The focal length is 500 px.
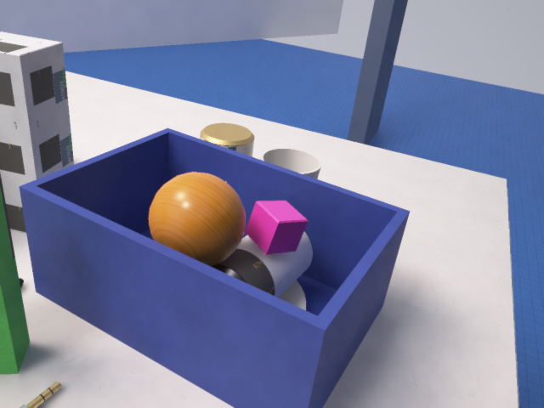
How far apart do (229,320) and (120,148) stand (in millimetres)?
256

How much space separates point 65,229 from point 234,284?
0.17m

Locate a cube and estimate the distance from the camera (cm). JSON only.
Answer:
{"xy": [275, 227], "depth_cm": 42.9}

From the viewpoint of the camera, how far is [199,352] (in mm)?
402

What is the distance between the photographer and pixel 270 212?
1.431 feet

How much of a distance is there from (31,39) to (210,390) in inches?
16.02

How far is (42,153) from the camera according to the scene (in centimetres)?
54.2

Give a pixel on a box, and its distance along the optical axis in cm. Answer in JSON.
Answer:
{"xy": [31, 116], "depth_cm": 51.2}

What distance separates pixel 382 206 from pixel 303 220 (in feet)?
0.29

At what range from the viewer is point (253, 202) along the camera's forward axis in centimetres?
56.2

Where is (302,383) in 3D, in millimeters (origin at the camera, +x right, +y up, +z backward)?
(22, -128, -355)

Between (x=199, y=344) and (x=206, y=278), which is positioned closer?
(x=206, y=278)

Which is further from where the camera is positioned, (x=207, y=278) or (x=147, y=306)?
(x=147, y=306)

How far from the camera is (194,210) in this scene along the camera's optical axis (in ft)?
1.25

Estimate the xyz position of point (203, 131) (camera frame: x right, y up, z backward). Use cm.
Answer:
(-8.2, 8.7, -59.5)

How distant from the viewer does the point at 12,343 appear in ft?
1.29

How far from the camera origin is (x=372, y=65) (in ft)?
7.81

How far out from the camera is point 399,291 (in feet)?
1.86

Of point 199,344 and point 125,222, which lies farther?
point 125,222
